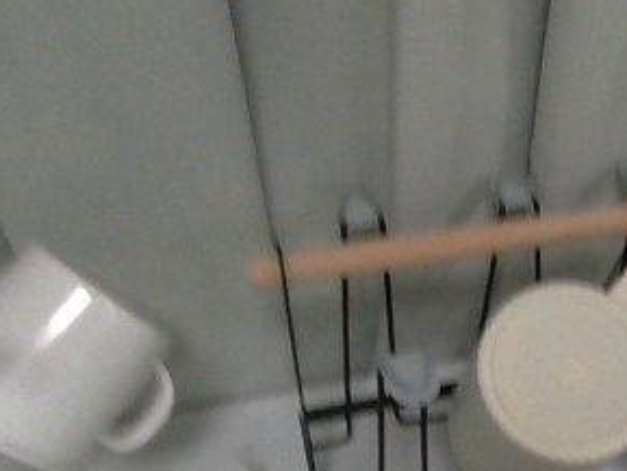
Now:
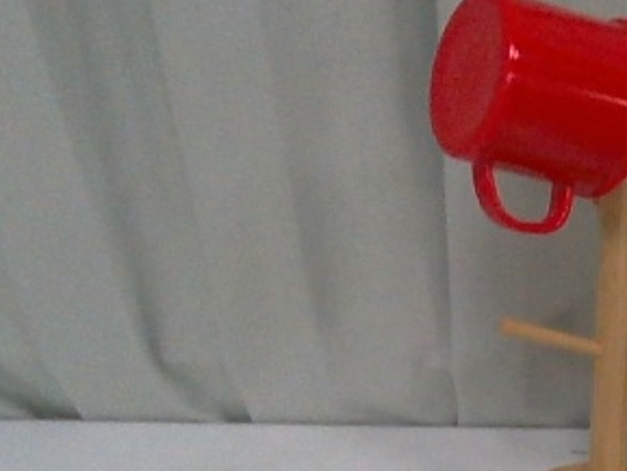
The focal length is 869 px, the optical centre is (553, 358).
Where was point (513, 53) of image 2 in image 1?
out of view
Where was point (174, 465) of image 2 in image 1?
out of view
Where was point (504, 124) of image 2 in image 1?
out of view
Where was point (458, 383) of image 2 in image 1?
out of view
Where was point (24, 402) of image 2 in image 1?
out of view
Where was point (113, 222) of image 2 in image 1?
out of view
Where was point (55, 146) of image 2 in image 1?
out of view
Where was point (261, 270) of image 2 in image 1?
out of view
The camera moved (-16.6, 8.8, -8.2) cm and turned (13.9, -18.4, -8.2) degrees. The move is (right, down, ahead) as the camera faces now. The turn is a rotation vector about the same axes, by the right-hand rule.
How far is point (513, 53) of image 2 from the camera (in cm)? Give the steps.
Match in image 1: out of view, so can't triangulate
Depth: about 31.7 cm
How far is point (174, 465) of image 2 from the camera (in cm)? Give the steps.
Match in image 1: out of view, so can't triangulate
Depth: about 57.3 cm
